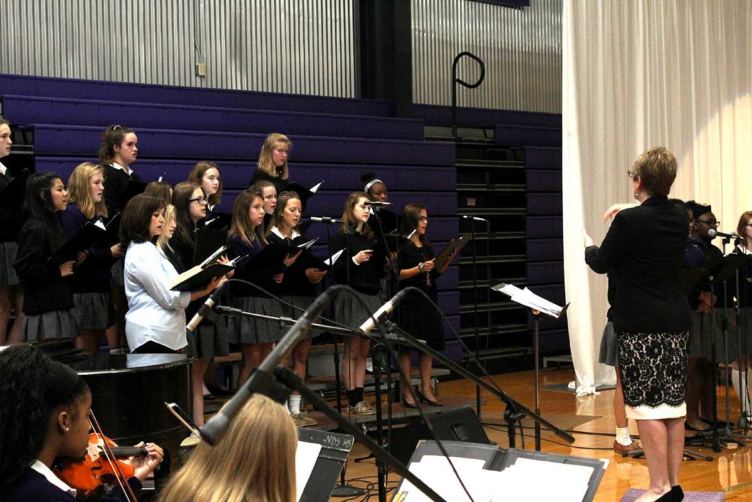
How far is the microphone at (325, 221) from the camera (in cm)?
528.5
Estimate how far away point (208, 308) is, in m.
2.96
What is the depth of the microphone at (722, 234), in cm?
570.3
